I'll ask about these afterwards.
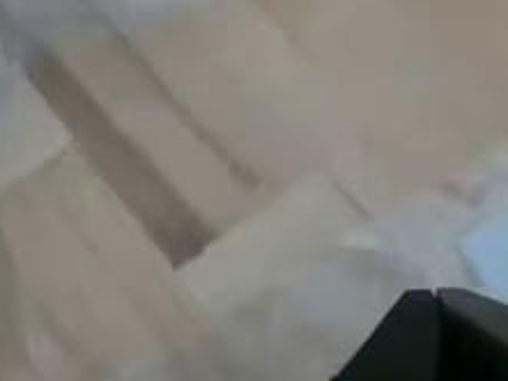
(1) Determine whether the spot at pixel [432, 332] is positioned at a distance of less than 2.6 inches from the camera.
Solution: no
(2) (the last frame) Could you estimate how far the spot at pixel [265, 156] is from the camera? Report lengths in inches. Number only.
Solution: 5.7
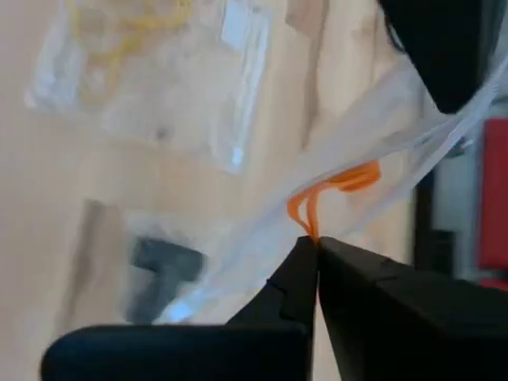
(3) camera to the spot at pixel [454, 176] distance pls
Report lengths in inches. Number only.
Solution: 64.2
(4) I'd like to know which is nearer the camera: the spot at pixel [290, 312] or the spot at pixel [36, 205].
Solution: spot at pixel [290, 312]
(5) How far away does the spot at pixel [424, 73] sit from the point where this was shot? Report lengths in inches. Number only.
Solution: 4.4
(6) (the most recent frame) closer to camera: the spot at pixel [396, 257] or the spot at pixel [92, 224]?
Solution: spot at pixel [92, 224]
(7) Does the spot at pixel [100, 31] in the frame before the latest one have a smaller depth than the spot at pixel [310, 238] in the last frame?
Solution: no
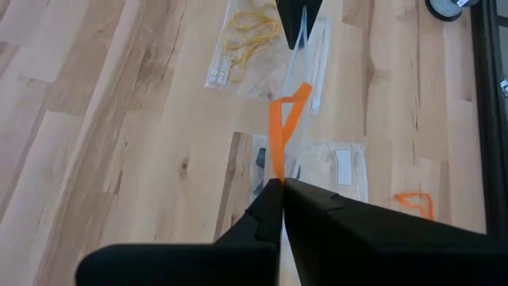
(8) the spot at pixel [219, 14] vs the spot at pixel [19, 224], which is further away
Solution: spot at pixel [219, 14]
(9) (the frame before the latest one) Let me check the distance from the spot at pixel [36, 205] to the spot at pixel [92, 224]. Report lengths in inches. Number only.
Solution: 1.3
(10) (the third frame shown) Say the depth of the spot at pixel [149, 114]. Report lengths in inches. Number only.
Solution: 12.4
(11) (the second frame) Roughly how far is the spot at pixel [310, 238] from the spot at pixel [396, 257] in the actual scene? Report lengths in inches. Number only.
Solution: 13.4
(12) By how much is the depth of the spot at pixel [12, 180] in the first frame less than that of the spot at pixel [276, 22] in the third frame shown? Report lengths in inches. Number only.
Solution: 8.9
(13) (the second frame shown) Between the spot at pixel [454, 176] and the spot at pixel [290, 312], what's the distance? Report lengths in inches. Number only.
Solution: 73.3
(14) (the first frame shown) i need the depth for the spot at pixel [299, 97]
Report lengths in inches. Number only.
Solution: 5.8
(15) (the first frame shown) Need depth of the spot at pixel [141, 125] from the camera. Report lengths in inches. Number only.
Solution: 5.8
